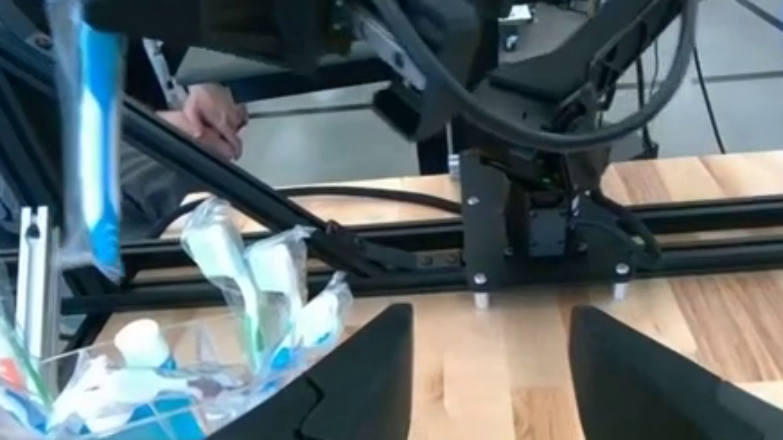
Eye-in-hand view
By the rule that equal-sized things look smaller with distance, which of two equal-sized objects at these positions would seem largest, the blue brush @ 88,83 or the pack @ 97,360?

the blue brush

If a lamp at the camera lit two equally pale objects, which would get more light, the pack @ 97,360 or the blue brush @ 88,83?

the blue brush

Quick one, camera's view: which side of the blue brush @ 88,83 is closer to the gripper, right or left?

right

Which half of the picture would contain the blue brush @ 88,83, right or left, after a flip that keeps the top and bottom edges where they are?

right

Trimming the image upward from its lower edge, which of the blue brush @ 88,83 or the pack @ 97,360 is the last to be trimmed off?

the blue brush

